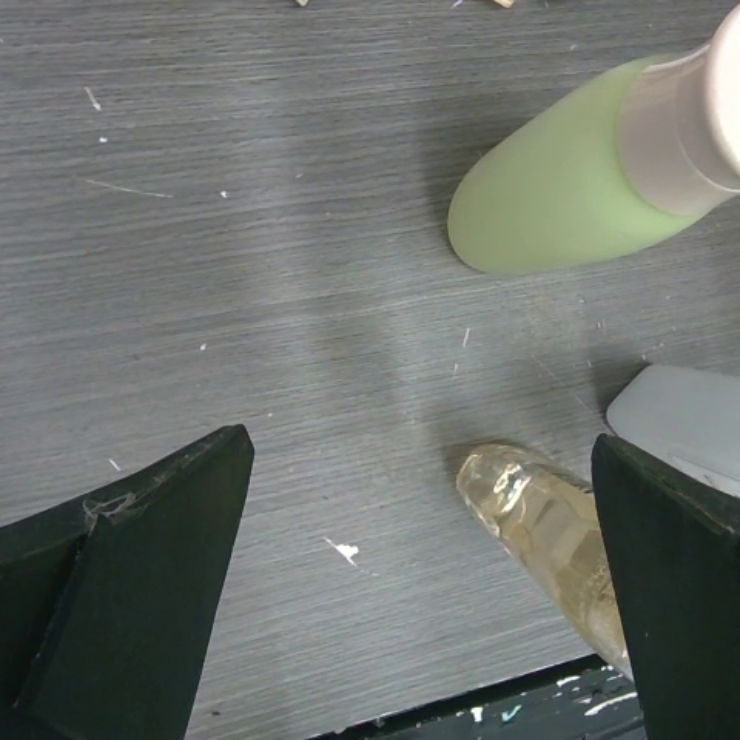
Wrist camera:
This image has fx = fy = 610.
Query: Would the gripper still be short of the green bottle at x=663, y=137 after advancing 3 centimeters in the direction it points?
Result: Yes.
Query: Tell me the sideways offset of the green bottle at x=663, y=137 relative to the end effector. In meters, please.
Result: 0.064 meters right.
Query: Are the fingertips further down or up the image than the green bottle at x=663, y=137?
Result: Down.
